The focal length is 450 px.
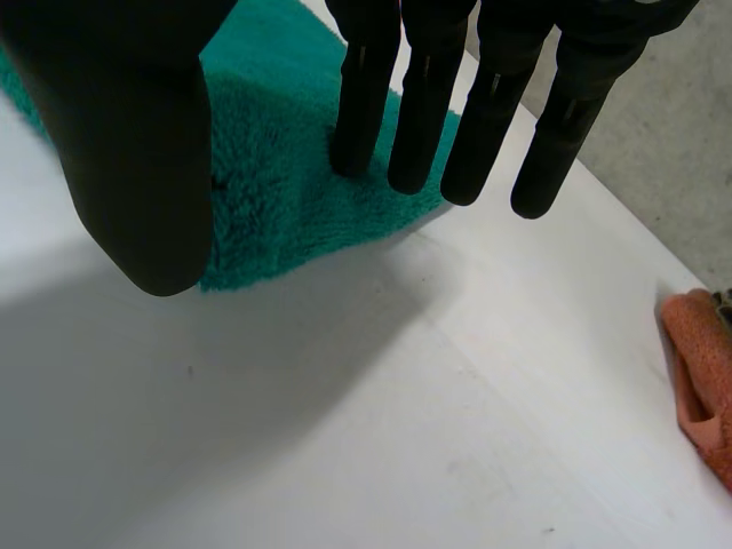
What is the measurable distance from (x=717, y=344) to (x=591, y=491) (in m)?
0.183

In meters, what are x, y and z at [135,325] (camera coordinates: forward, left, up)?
(0.122, 0.062, -0.015)

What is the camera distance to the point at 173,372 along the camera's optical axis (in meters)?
0.120

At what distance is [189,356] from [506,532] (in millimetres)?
117

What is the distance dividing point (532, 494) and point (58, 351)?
0.161 metres

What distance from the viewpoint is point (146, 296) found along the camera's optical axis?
0.129m

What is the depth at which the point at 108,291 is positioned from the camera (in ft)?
0.406

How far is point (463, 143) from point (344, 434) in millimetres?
97

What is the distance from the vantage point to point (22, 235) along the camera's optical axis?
121mm

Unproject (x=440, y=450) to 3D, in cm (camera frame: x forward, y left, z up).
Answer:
(15.5, -2.7, -6.2)

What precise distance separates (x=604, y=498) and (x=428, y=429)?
0.095 metres

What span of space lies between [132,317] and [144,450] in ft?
0.119

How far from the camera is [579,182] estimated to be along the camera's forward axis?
20.98 inches

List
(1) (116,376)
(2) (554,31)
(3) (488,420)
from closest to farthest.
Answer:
(1) (116,376) < (3) (488,420) < (2) (554,31)

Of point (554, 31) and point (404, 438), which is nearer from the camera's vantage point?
point (404, 438)

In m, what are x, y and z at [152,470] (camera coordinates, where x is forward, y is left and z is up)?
(0.104, 0.049, -0.046)

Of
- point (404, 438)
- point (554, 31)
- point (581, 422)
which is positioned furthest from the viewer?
point (554, 31)

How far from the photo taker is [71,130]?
62 millimetres

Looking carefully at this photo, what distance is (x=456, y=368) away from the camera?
0.611ft

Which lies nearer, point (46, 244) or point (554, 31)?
point (46, 244)

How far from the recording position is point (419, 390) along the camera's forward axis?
0.166 metres

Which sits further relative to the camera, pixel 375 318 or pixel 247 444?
pixel 375 318

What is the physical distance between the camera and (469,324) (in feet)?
0.692
